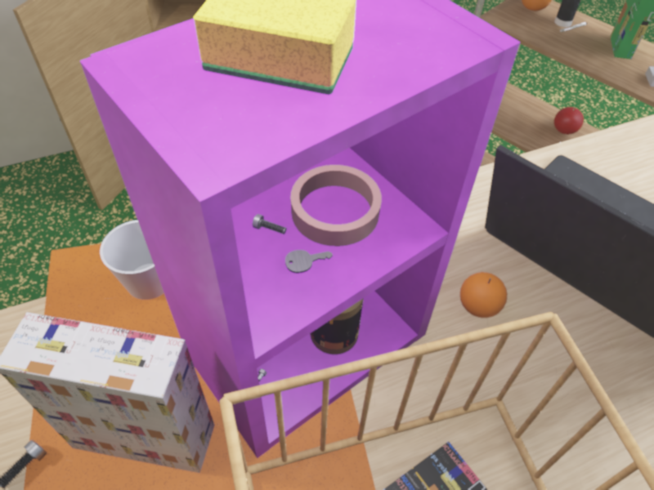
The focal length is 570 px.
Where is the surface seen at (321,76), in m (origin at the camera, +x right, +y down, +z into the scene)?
(-0.003, -0.110, 0.369)

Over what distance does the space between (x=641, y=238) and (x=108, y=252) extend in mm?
656

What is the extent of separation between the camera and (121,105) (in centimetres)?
36.7

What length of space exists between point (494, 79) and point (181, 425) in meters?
0.424

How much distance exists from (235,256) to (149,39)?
0.587 feet

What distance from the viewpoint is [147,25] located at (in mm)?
1754

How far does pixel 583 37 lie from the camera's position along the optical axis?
4.852 ft

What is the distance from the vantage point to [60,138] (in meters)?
1.997

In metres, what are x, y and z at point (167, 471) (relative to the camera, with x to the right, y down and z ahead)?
(-0.184, 0.261, 0.652)

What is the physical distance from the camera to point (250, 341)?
46.3 centimetres

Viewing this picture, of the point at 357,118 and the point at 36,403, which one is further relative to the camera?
the point at 36,403

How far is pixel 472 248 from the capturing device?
0.868 metres

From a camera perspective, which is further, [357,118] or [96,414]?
[96,414]

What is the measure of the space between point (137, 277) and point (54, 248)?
3.959 feet

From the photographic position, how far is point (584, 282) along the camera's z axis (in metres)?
0.793

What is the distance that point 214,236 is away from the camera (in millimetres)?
345

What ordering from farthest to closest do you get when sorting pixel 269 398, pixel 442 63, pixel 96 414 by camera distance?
pixel 269 398, pixel 96 414, pixel 442 63
